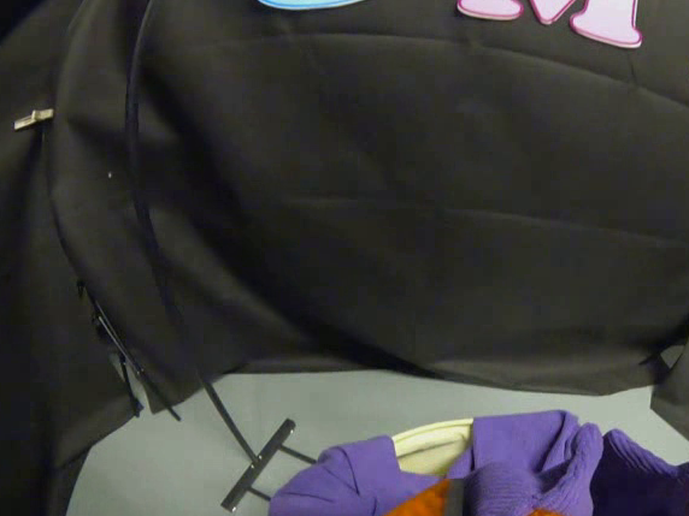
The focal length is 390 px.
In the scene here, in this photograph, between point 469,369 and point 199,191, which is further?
point 469,369

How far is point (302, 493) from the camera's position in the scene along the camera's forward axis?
1.099 feet

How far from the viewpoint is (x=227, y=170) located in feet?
2.386

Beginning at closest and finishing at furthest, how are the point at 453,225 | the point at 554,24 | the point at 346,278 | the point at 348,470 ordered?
the point at 348,470, the point at 554,24, the point at 453,225, the point at 346,278

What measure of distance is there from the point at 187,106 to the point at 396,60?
40.8 cm

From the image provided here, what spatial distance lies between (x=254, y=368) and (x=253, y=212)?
593mm

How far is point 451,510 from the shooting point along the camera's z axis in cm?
9.1

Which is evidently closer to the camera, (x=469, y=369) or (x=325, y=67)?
(x=325, y=67)

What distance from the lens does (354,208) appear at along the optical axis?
72.8 centimetres

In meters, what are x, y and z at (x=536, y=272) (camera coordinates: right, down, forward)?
(0.390, 0.029, 0.715)

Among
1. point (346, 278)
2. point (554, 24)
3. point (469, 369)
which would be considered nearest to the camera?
point (554, 24)

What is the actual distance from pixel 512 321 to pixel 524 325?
0.109 ft

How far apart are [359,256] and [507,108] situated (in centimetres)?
42.8

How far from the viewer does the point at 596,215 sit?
0.619m

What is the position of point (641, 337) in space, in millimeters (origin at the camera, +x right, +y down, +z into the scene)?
(789, 234, 787)

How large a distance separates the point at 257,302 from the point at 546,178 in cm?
70.8

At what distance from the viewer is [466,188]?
0.661 m

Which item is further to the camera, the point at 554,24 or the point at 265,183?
the point at 265,183

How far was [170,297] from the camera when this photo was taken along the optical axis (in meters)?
0.631

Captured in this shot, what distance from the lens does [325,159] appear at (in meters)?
0.684

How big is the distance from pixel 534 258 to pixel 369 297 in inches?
14.37

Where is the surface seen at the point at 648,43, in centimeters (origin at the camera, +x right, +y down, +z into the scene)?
(47.2, -47.2, 42.3)

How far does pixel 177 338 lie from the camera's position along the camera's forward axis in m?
0.995
